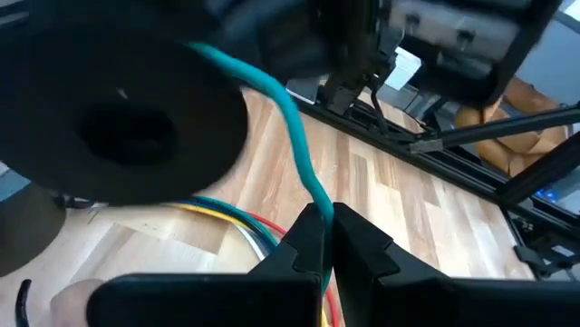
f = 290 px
Can you tell me which is farther away, the point at <556, 141> or the point at <170, 258>? Return JSON. -> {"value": "point at <556, 141>"}
What depth does the camera see the point at <73, 293> at, in centimeters? A rough figure will do. Return JSON. -> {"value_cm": 20}
Measure the straight-line distance from the point at <556, 141> to the point at <505, 302>. Give it in centimeters. A rough figure will do. Return JSON. -> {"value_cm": 165}
